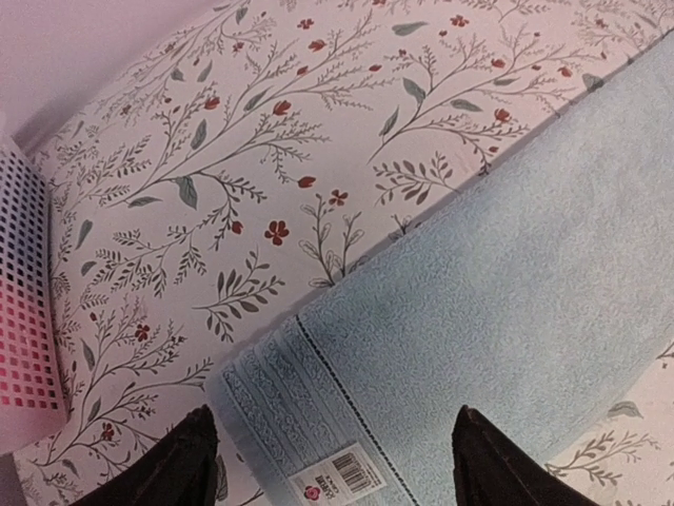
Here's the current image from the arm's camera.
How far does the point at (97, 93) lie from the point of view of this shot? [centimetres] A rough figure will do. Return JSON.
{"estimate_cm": 37}
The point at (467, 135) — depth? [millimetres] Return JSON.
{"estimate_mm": 220}
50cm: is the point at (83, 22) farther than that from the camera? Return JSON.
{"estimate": false}
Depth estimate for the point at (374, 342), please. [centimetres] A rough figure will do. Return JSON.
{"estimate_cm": 19}
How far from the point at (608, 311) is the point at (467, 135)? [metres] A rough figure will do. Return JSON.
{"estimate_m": 0.14}
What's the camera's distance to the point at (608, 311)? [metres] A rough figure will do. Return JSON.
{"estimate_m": 0.16}
